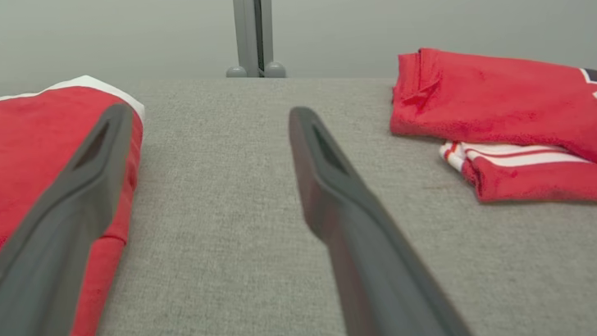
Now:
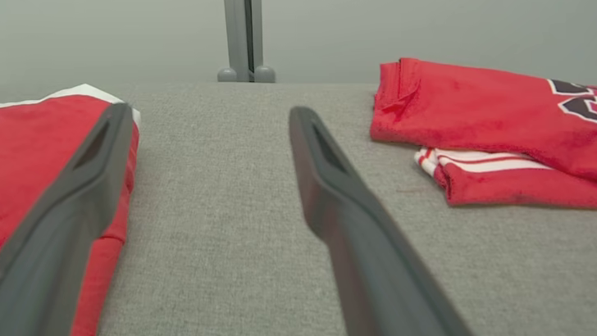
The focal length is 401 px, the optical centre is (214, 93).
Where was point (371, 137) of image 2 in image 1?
[392, 131]
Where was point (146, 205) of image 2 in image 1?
[150, 203]
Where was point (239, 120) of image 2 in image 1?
[249, 114]
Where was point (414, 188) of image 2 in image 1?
[441, 185]
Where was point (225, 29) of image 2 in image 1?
[234, 25]
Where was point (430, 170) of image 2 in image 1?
[458, 164]
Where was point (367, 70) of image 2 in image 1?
[384, 63]
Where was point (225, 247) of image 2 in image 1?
[235, 248]
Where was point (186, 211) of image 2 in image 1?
[193, 210]
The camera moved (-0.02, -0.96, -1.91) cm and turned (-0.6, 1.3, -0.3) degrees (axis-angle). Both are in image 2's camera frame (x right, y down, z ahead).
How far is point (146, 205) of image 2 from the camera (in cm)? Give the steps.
Same point in image 1: (150, 203)
Lens distortion: small
Without the rotation = (150, 203) rotated by (0.6, -1.3, 0.3) degrees = (140, 199)
Parallax in x = 140 − 146 = -6 px, too small to triangulate
Depth ≈ 29.1 cm
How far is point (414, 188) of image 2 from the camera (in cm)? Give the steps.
Same point in image 1: (441, 185)
Lens distortion: small
Without the rotation = (441, 185) rotated by (0.6, -1.3, 0.3) degrees = (428, 181)
Parallax in x = 428 − 414 = 14 px
Pixels from centre = 428 − 214 = 214 px
Depth = (focal length × move right − pixels from centre × move ahead) / parallax = (401 × (-0.02) − 214 × (-1.91)) / 14 = (-8.02 − (-408.74)) / 14 = 400.72 / 14 = 28.6 cm
